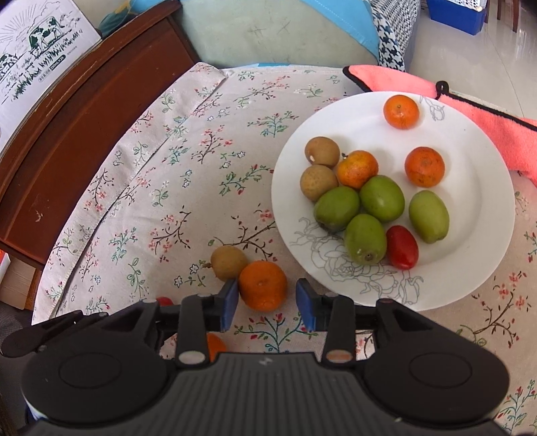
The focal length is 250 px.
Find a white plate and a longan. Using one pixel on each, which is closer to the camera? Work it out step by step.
White plate: pixel (477, 188), depth ≈ 14.0 cm
Longan: pixel (229, 262), depth ≈ 17.3 cm
Comparison: 14.0 < 17.3
Closer: white plate
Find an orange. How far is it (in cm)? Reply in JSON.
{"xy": [262, 285], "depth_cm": 13.7}
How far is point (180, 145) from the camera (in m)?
0.301
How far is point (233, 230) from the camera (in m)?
0.209
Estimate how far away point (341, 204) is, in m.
0.159
